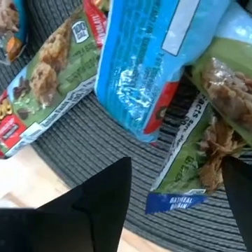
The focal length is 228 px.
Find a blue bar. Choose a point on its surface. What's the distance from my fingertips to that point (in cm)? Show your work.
Where the fingertips would meet: pixel (179, 167), depth ≈ 11.0 cm
Blue bar: pixel (142, 66), depth ≈ 8.7 cm
Ahead = object depth - fingertip depth = 8.7 - 11.0 = -2.3 cm
Right of the fingertips ≈ -1.6 cm
Down from the fingertips ≈ -4.2 cm
Total distance = √(ahead² + right² + down²) = √((-2.3)² + (-1.6)² + (-4.2)²) = 5.0 cm
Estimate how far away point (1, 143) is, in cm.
16.1
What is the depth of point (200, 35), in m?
0.07
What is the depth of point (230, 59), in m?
0.08
